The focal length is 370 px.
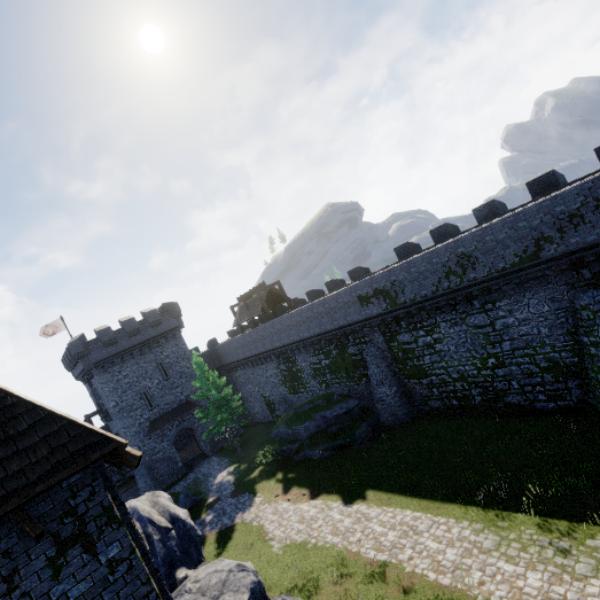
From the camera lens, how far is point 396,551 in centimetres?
1459

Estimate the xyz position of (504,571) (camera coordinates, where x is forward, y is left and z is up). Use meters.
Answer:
(11.93, -6.59, -8.88)

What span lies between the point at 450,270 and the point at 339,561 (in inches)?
608

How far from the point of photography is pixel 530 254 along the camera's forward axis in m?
18.1

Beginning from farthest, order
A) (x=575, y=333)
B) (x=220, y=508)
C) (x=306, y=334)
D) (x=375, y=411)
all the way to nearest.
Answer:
(x=306, y=334), (x=375, y=411), (x=220, y=508), (x=575, y=333)

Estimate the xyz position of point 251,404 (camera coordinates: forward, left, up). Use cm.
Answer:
(4409, 602, -1298)

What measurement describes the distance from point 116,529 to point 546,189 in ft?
77.9

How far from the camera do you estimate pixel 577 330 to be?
719 inches

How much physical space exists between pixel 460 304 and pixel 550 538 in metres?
12.1

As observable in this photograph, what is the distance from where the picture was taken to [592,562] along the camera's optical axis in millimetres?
11159

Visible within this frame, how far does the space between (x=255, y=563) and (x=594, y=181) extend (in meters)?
22.5

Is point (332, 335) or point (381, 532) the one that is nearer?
point (381, 532)

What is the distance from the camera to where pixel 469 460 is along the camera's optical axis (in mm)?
18572

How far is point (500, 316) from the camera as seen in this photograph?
20.4 m

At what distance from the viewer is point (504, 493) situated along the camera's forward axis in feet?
50.2

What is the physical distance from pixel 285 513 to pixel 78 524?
57.6ft

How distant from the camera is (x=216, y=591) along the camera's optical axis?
1041 centimetres

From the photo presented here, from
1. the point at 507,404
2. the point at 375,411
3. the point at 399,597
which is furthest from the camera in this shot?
the point at 375,411

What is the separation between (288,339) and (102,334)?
1857cm

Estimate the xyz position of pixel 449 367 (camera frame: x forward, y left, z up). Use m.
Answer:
(23.61, -9.30, -4.38)

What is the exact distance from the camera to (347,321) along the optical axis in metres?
27.7

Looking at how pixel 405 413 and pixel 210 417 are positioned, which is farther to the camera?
pixel 210 417

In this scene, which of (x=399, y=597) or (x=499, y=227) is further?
(x=499, y=227)
